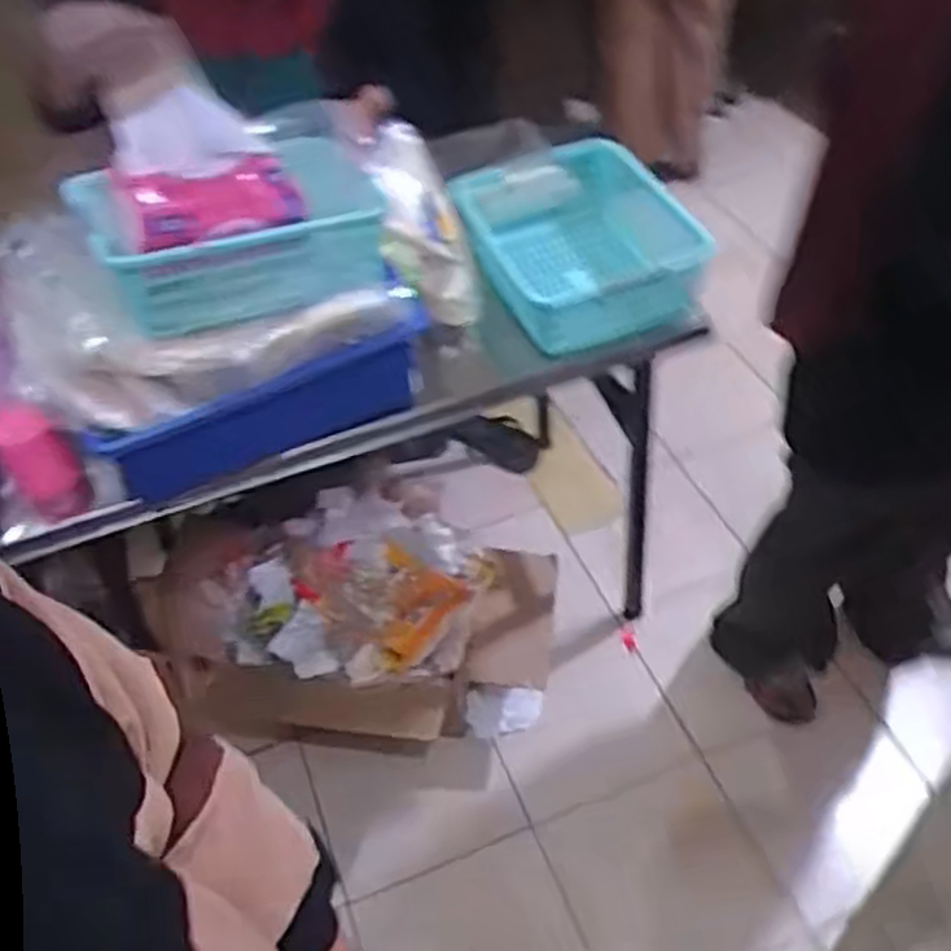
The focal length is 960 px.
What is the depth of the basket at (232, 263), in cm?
107.5
